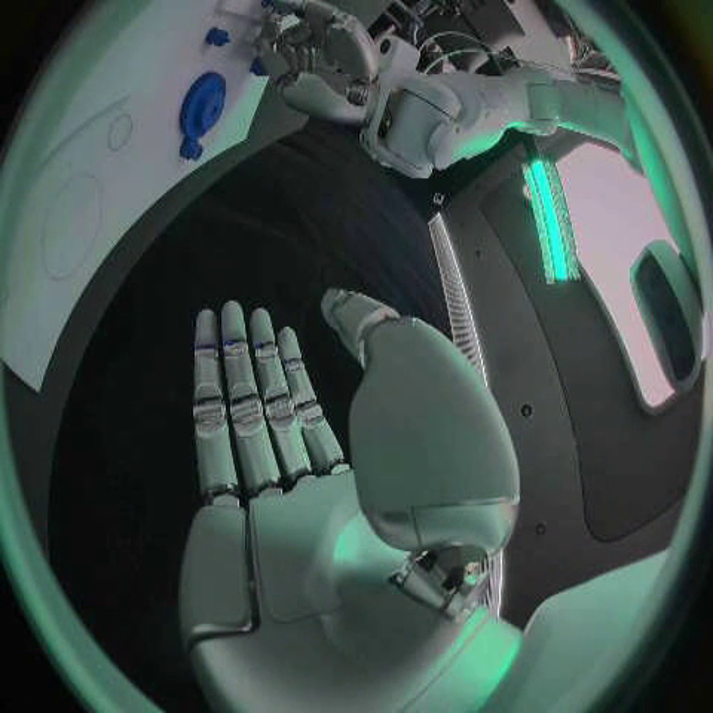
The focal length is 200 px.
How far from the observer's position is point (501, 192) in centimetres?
175.9
